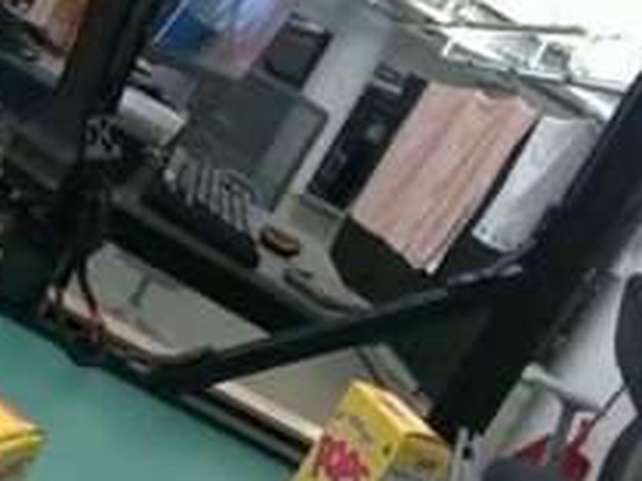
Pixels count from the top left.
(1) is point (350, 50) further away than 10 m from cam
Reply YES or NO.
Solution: NO
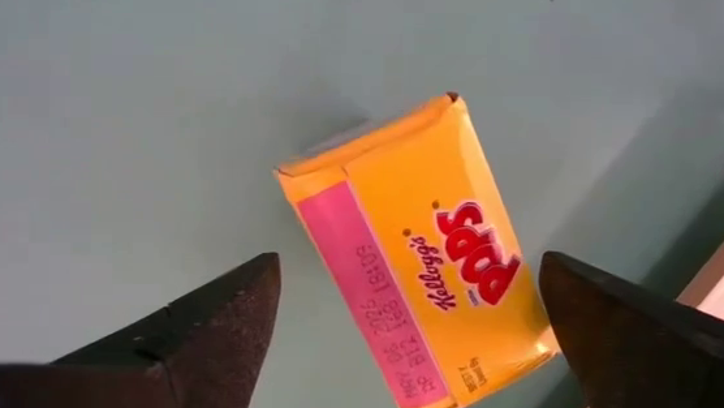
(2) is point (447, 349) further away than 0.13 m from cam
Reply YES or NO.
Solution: NO
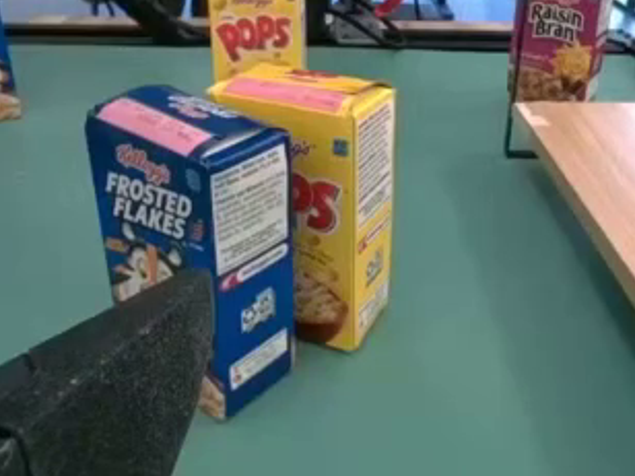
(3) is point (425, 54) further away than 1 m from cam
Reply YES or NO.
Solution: NO
